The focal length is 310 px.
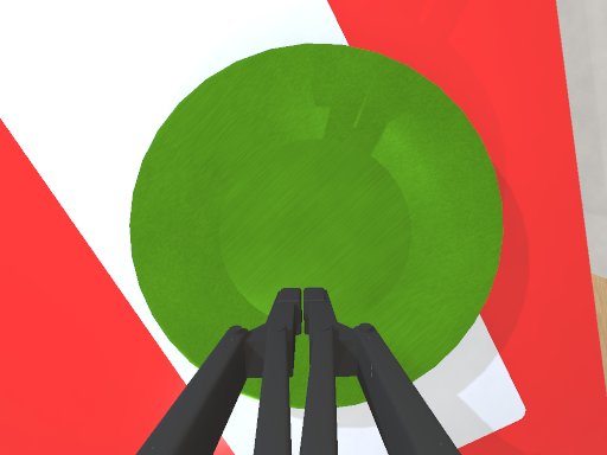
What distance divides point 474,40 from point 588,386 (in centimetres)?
26.3

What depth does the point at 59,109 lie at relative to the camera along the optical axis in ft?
0.648

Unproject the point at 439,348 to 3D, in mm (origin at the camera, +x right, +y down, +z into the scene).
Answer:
(88, 79, 203)

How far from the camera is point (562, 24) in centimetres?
54.5

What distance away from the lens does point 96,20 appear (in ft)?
0.619

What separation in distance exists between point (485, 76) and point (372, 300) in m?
0.161

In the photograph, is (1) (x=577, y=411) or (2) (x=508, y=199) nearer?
(2) (x=508, y=199)

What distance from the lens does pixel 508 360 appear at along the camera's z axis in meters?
0.232

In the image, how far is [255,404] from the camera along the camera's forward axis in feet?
0.772

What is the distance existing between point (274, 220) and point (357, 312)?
0.086 meters

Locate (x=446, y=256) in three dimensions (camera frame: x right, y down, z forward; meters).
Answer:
(0.093, 0.019, 0.203)

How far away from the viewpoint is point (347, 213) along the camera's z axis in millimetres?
206

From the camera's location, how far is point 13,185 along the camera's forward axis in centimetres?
20.7

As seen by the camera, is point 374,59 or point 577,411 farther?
point 577,411

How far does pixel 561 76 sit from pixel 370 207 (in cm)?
14.5

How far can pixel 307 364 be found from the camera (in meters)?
0.215
